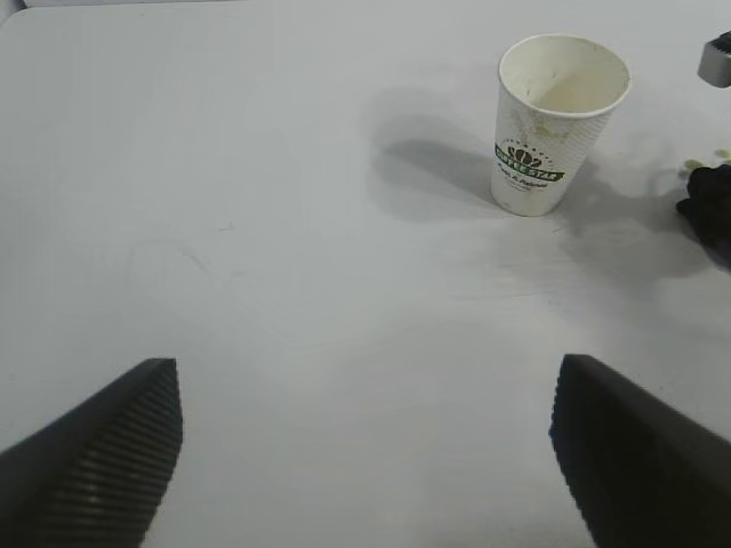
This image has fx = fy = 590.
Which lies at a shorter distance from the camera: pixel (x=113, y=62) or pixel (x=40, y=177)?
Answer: That's pixel (x=40, y=177).
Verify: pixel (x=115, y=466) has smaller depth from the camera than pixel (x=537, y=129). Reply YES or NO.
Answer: YES
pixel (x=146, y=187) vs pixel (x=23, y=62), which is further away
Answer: Farther: pixel (x=23, y=62)
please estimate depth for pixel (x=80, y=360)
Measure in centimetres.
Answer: Roughly 39.5 centimetres.
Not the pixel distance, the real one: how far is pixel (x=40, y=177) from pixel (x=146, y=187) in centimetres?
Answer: Close to 9.1 centimetres.
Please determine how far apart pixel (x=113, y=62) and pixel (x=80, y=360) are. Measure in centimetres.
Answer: Somewhere around 32.9 centimetres.
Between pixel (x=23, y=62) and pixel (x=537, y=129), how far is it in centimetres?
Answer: 50.8 centimetres or so.
